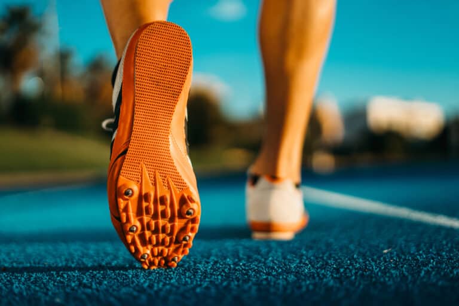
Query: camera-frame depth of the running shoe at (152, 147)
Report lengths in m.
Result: Roughly 0.814 m from the viewpoint.
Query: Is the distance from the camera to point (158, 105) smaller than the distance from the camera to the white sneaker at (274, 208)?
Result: Yep
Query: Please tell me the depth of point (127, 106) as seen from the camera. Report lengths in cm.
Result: The camera is 82.4 cm from point (127, 106).
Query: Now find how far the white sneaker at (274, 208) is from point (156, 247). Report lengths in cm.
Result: Roughly 26.1 cm in a straight line.
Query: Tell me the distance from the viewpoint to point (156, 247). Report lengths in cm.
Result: 80.9 cm, roughly.
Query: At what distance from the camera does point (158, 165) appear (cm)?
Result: Maybe 81.0 cm.
